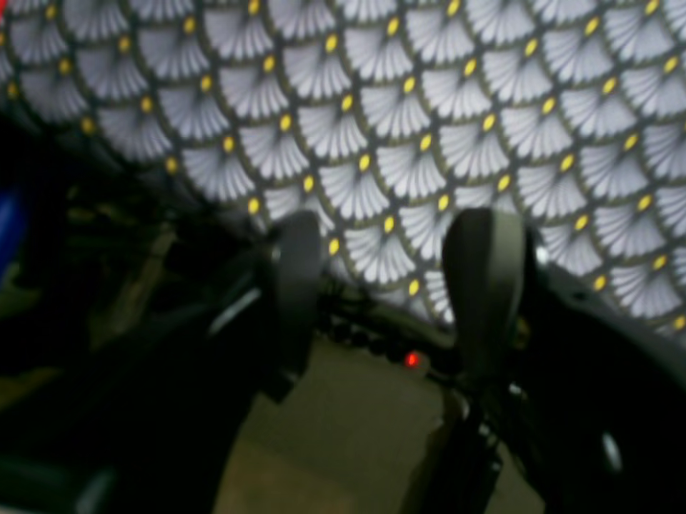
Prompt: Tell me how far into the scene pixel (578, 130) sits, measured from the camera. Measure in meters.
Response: 0.157 meters

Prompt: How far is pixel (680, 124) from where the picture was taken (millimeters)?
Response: 150 millimeters

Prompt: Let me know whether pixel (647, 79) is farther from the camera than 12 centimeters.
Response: yes

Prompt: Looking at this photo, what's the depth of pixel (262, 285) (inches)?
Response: 3.5 inches

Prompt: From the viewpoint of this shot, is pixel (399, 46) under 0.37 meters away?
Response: yes

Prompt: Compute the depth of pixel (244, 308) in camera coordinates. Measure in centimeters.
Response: 8.3 centimeters

